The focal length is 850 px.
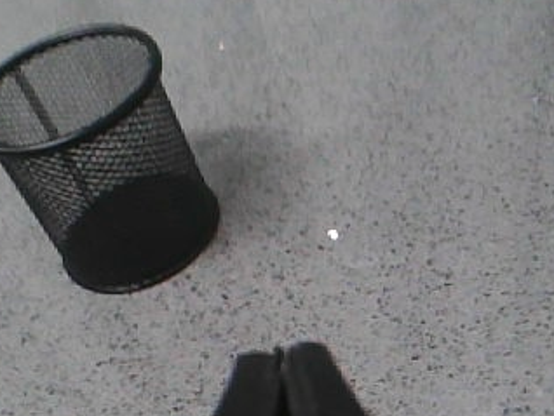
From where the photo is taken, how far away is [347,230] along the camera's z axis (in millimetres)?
397

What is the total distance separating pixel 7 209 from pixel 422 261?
0.237m

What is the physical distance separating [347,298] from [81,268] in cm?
12.8

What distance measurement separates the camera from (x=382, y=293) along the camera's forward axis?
0.366 m

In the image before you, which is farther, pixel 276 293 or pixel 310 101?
pixel 310 101

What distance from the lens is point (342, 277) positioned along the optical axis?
378mm

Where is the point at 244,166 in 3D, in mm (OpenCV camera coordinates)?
(-17, -22, 450)

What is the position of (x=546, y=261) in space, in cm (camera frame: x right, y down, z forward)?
(11.2, 2.2, 35.5)

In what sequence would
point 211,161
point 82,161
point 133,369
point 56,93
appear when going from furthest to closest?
point 211,161
point 56,93
point 133,369
point 82,161

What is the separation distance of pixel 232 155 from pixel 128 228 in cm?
9.5

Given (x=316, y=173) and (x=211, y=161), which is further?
(x=211, y=161)

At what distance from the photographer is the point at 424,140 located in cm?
42.8

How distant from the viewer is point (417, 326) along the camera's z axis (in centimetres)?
34.8

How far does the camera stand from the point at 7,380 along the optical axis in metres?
0.386

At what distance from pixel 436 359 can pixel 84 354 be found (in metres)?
0.157

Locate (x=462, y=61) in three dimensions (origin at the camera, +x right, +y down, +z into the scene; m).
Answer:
(0.102, -0.080, 0.465)

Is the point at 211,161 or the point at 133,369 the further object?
the point at 211,161

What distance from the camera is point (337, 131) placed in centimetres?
45.0

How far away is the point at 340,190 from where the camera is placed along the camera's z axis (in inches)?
16.42

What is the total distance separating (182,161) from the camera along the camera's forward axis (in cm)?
39.2

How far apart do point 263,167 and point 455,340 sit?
150 mm

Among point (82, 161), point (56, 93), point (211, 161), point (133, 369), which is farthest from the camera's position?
point (211, 161)

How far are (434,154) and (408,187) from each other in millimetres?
25
